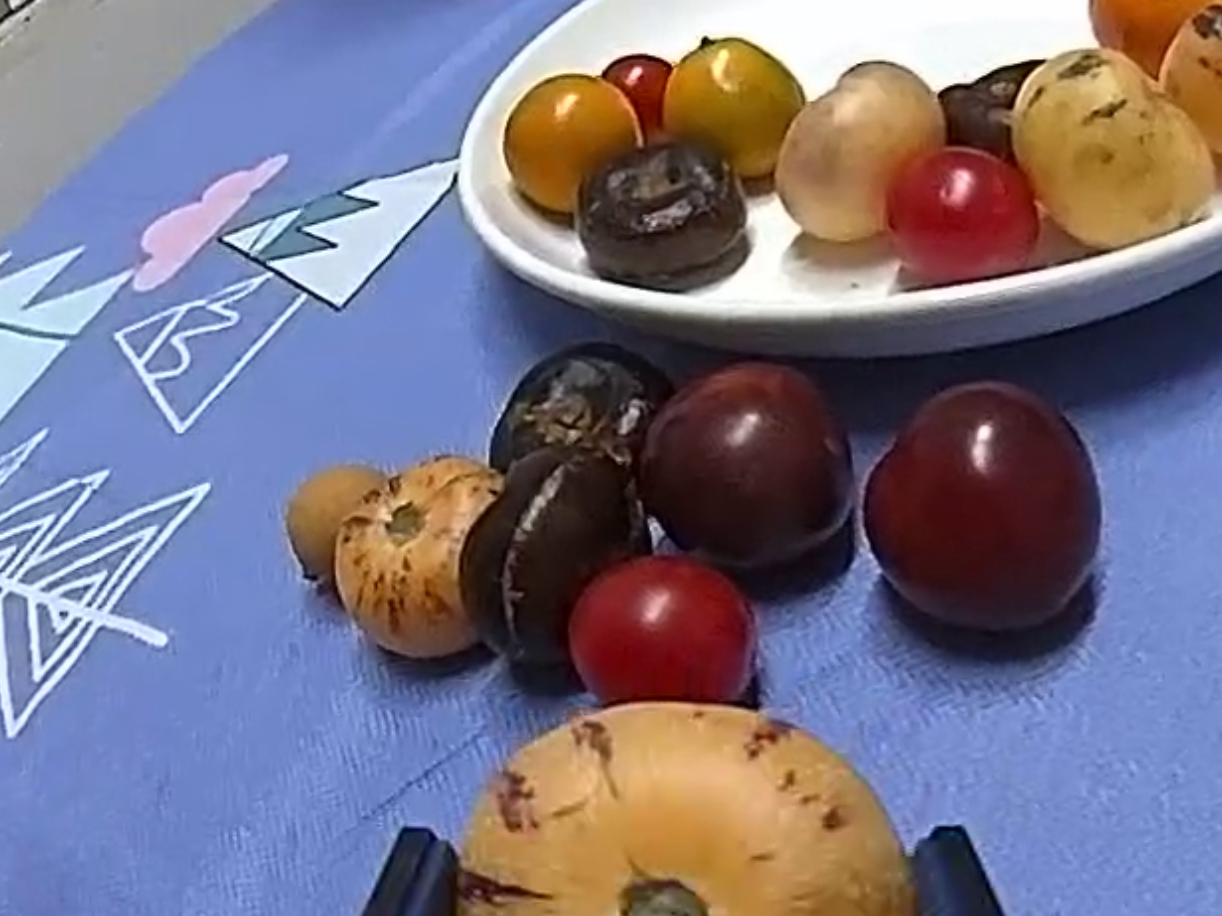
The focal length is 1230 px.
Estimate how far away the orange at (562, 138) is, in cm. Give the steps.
Real size ≈ 3.8 cm
Edges: (517, 186), (615, 85)
Size in pixels = sqrt((615 - 517)^2 + (186 - 85)^2) = 141 px
Depth = focal length * real size / size in pixels = 1230 * 3.8 / 141 = 33.1 cm
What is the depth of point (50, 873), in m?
0.239
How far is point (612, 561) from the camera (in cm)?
21.5
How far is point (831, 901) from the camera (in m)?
0.110
